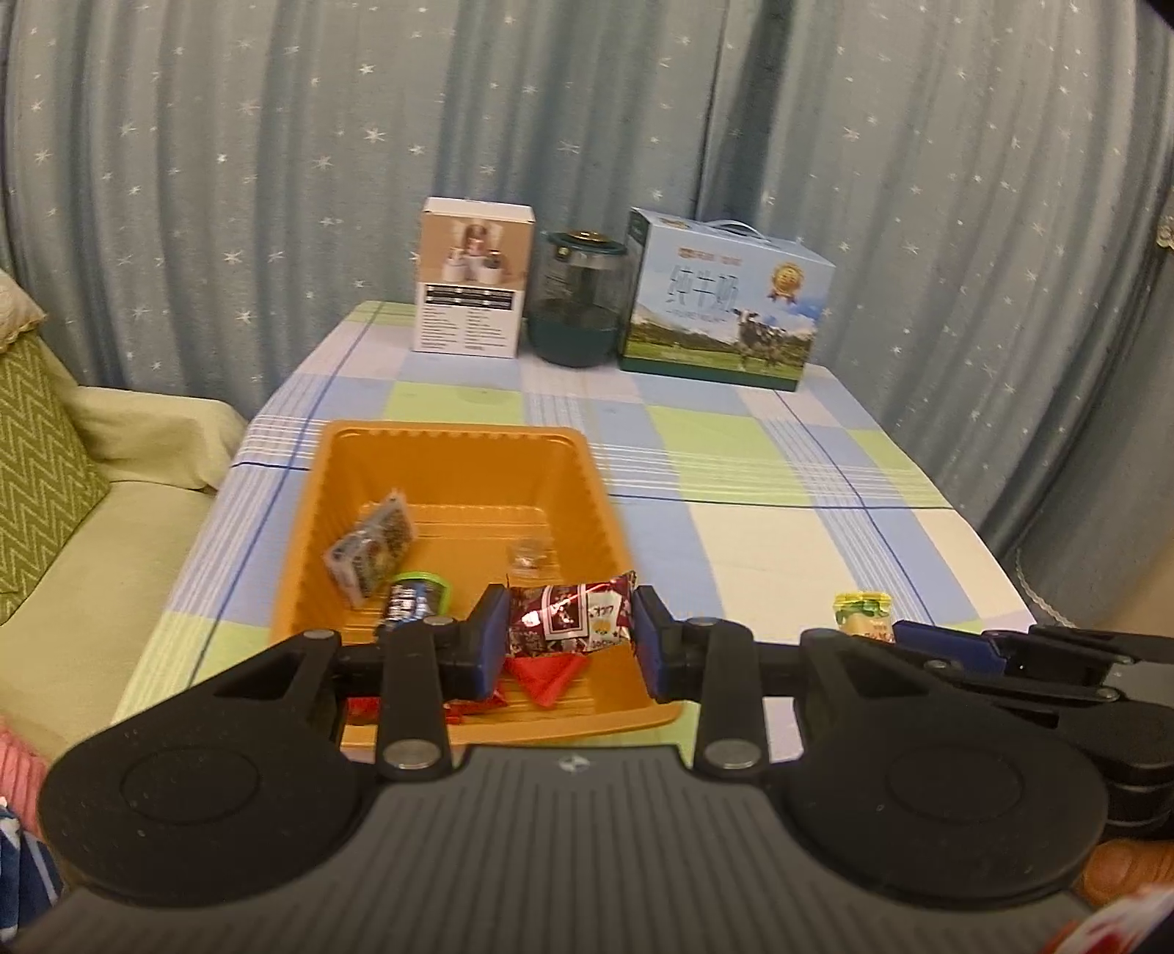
Quick one: the grey packet near (371,547) or the cow, which is farther out from the camera? Answer: The cow
Give your best guess for how wide the dark green jar is. I need it in cm. Answer: 10.0 cm
Along the viewing direction, how far away is the orange tray (cm)? Answer: 43.6 cm
Please tell me the depth of the white box as seen from the camera. I need it in cm. Answer: 63.8 cm
If you stretched a string from the orange tray near (456,448) straight to the dark green jar near (580,298), how long would it be (cm)? Answer: 32.0 cm
Which has more distance from the camera: the yellow packet near (863,615) or the dark green jar? Answer: The dark green jar
